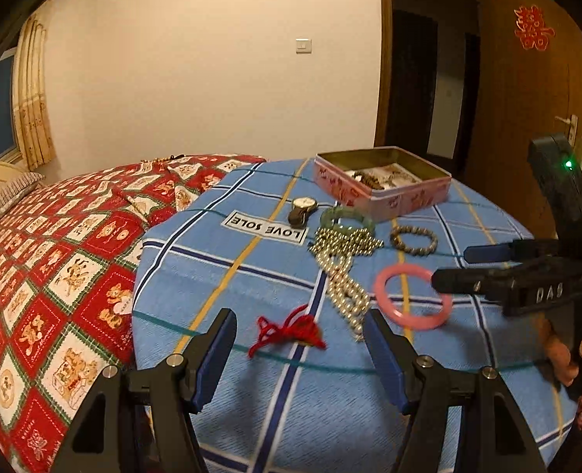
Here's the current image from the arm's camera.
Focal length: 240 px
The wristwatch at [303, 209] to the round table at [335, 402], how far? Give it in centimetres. 23.0 cm
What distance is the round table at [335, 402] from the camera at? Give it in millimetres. 118 mm
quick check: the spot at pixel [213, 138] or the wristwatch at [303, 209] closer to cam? the wristwatch at [303, 209]
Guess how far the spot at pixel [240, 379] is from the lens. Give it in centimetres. 13.0 cm
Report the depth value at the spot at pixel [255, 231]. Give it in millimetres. 280 mm
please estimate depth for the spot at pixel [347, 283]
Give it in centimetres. 20.5 cm
